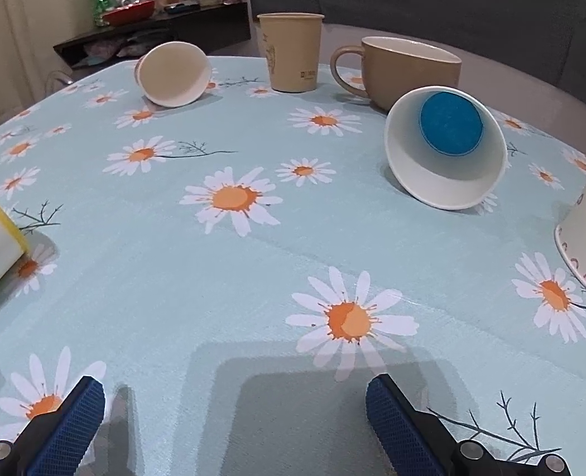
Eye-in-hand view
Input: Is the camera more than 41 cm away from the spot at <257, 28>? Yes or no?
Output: Yes
